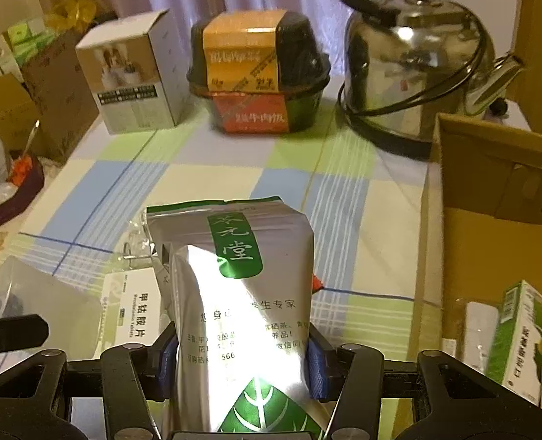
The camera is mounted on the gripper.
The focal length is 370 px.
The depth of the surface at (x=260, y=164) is 520 mm.
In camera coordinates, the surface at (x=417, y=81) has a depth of 429 mm.
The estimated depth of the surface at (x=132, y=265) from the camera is 420 mm.
